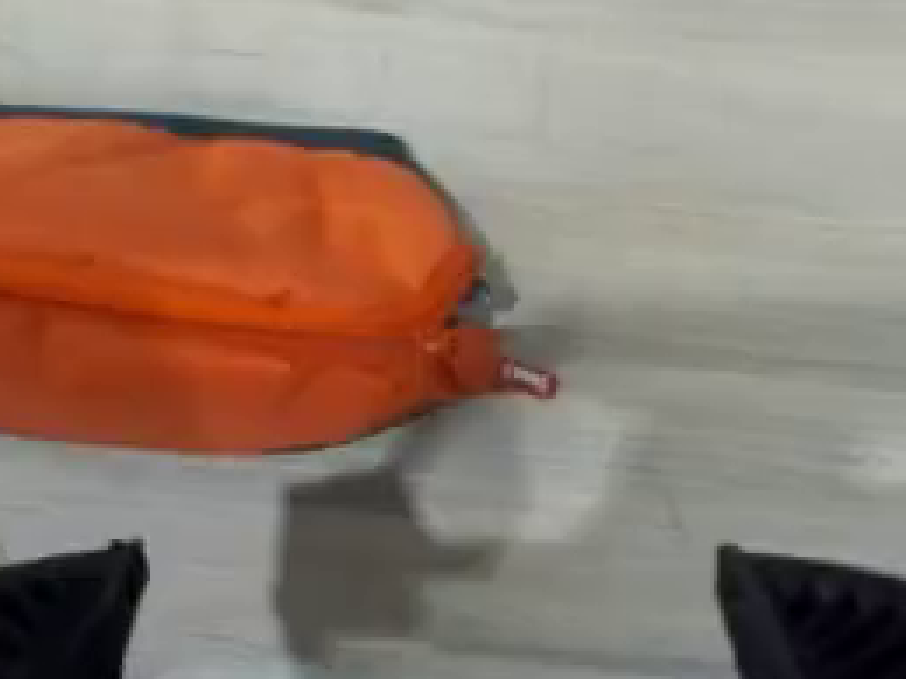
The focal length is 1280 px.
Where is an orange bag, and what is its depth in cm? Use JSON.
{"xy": [180, 285], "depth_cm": 29.7}
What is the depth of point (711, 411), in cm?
36.5
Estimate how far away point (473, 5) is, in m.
0.36
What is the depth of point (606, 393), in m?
0.37
